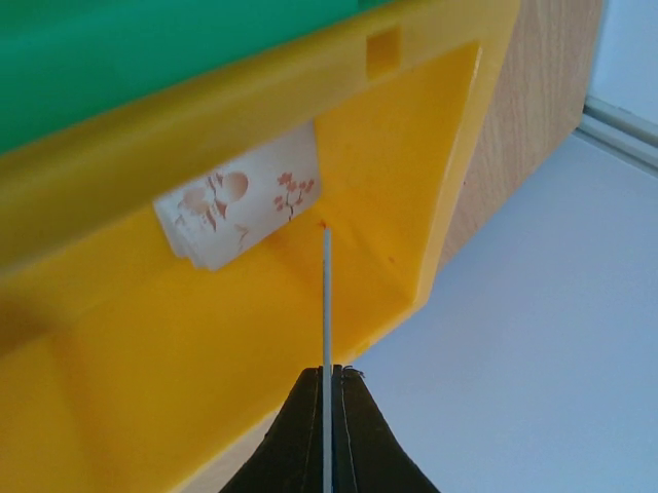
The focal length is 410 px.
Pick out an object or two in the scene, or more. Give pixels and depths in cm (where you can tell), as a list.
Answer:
- orange bin (206, 339): 14.7 cm
- thin pale card (326, 298)
- white patterned card (239, 205): 14.2 cm

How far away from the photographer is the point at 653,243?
14.06 inches

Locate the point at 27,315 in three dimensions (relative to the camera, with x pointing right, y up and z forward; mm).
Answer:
(-103, -25, 138)

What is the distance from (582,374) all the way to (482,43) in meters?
0.370

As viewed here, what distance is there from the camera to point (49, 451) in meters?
0.124

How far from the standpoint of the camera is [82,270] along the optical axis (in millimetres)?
141

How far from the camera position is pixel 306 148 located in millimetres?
145

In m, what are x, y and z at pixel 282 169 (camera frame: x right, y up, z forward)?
(-0.016, 0.026, 0.144)

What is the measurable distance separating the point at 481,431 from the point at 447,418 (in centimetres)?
3.1

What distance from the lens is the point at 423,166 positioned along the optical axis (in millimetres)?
107

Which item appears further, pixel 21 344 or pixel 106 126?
pixel 21 344

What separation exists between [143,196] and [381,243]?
0.105 meters

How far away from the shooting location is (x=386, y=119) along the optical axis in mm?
108

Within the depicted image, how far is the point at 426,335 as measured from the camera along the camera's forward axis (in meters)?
0.410

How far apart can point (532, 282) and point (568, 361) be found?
7.5 cm

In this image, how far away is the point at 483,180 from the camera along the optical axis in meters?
0.324

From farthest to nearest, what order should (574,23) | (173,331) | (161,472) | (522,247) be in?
(522,247)
(574,23)
(173,331)
(161,472)

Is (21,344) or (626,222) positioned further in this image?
(626,222)
